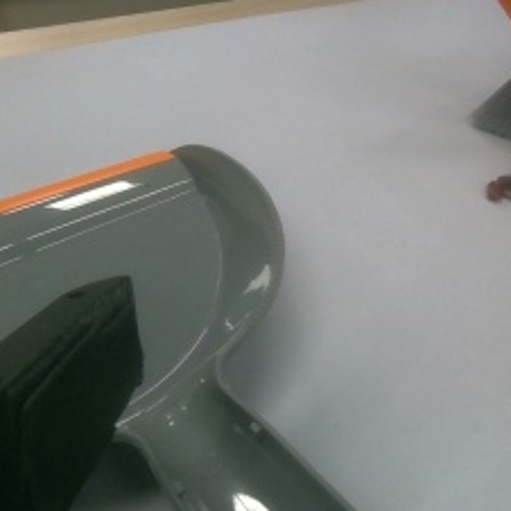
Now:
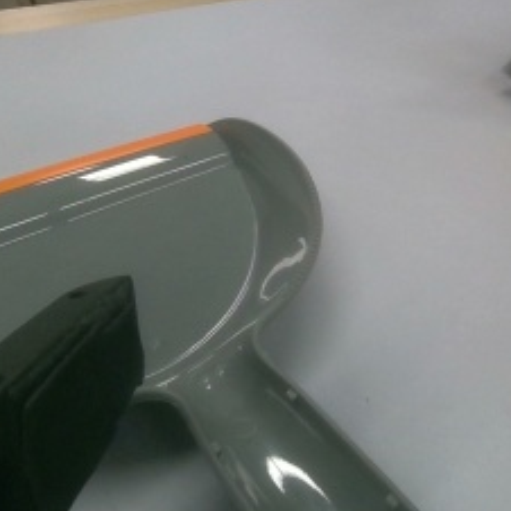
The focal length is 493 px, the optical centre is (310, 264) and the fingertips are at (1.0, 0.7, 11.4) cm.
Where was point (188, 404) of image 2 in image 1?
[149, 443]
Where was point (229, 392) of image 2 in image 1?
[192, 428]
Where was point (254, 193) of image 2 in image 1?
[218, 219]
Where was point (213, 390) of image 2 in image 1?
[176, 426]
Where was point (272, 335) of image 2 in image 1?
[235, 366]
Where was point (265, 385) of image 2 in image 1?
[229, 419]
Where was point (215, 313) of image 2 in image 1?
[181, 345]
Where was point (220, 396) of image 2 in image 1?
[182, 433]
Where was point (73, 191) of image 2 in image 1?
[40, 220]
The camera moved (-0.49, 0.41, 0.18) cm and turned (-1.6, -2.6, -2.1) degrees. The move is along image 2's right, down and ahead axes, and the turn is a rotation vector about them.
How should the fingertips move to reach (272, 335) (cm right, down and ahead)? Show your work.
In image 1: (235, 366)
Lens distortion: small, but the parallax is too slight for a reliable depth
Estimated depth ~ 17.8 cm
Right of the camera = (x - centre x) * depth / focal length = (272 - 310) * 17.8 / 493 = -1.4 cm
Down from the camera = (y - centre y) * depth / focal length = (335 - 264) * 17.8 / 493 = 2.6 cm
From the fingertips = (right, down, depth) - fingertips = (-1.4, 2.6, 17.8) - (1.0, 0.7, 11.4) = (-2.4, 1.9, 6.4) cm
Between the fingers? no
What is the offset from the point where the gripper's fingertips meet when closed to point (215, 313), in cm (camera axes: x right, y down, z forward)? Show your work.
In image 1: (181, 345)
Lens distortion: small, but the parallax is too slight for a reliable depth
Estimated depth ~ 18.0 cm
Right of the camera = (x - centre x) * depth / focal length = (215 - 310) * 18.0 / 493 = -3.5 cm
Down from the camera = (y - centre y) * depth / focal length = (313 - 264) * 18.0 / 493 = 1.8 cm
From the fingertips = (right, down, depth) - fingertips = (-3.5, 1.8, 18.0) - (1.0, 0.7, 11.4) = (-4.5, 1.1, 6.6) cm
Between the fingers? no
